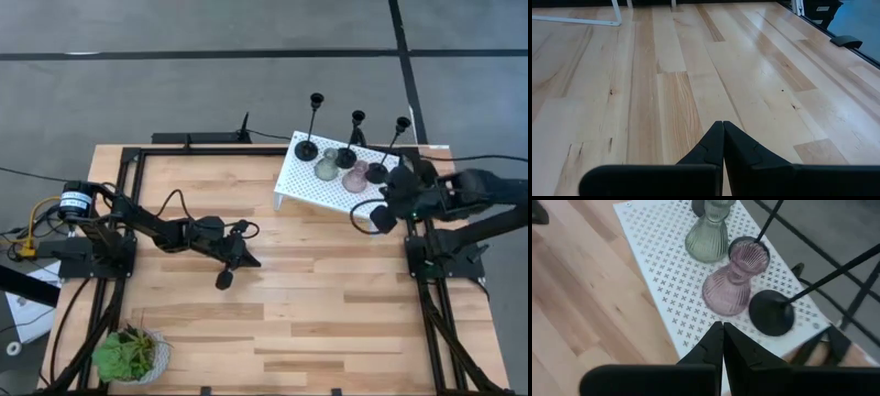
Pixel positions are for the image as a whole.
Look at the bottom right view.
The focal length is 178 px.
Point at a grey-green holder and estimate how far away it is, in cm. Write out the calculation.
Pixel: (708, 237)
Opposite edges: (692, 226), (727, 232)
Size in pixels = √((727 − 692)² + (232 − 226)²) = 36 px
Actual size ≈ 5.1 cm
Depth = focal length × actual size / size in pixels = 178 × 5.1 / 36 = 25.2 cm
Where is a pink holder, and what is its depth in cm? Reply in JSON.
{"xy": [734, 281], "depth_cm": 21.7}
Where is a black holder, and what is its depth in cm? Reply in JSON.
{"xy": [771, 313], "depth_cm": 24.1}
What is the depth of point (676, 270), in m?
0.256
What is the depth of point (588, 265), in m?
0.379
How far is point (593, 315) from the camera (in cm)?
34.2
